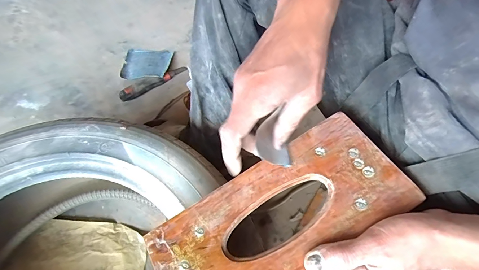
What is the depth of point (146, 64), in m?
0.791
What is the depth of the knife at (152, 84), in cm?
75.5
